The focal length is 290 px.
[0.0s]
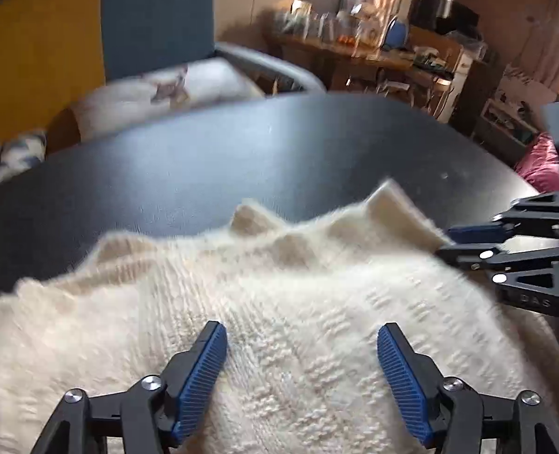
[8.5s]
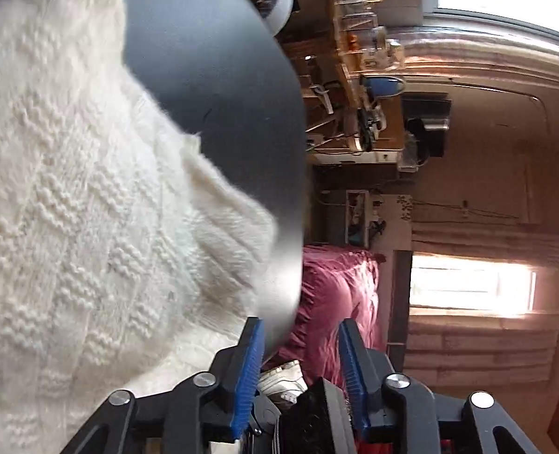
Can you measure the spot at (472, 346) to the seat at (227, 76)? They're about 3.084 meters apart.
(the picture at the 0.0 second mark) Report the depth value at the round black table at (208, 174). I'd estimate 0.281 meters.
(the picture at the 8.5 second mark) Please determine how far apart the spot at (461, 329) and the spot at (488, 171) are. Around 1.635 meters.
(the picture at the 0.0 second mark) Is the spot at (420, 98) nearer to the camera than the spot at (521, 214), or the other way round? The spot at (521, 214), I think.
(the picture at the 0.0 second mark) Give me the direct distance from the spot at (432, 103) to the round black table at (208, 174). The distance is about 1.714 meters.
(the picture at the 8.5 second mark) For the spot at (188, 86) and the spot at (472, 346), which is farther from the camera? I think the spot at (472, 346).
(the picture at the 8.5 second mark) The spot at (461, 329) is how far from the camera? Estimated at 2.288 meters.
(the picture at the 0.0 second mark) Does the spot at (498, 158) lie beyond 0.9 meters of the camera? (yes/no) Yes
